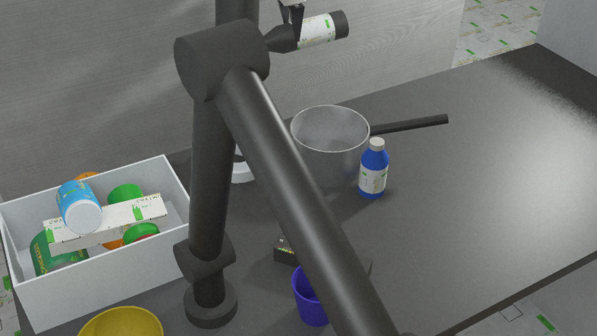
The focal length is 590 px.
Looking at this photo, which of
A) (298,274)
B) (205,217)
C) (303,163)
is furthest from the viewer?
(298,274)

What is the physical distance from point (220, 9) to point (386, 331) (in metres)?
0.747

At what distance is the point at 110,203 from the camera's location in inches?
41.41

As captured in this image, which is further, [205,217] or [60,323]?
[60,323]

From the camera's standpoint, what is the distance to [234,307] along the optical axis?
981 millimetres

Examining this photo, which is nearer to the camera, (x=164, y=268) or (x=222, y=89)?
(x=222, y=89)

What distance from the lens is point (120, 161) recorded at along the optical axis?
169.4 centimetres

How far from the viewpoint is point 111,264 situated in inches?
37.71

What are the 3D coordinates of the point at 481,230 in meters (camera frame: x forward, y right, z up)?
(1.154, 0.361, -0.123)

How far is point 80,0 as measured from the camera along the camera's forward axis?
137.6 centimetres

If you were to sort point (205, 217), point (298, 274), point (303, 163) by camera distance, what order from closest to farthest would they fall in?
point (303, 163) → point (205, 217) → point (298, 274)

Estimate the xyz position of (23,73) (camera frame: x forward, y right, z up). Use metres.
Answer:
(1.412, -0.655, 0.224)

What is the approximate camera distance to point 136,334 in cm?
95.7

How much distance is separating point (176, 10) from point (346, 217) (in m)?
0.724

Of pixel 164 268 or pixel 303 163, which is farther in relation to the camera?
pixel 164 268

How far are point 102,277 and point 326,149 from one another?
57.8cm

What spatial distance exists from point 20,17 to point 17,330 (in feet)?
3.864

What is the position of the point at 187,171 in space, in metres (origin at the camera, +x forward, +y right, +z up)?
(1.279, -0.240, -0.008)

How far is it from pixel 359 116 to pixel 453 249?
0.355 metres

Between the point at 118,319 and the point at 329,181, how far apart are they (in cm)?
50.2

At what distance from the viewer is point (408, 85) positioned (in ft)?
5.111

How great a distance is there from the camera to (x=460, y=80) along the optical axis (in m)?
1.579

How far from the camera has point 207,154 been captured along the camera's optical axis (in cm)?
68.0
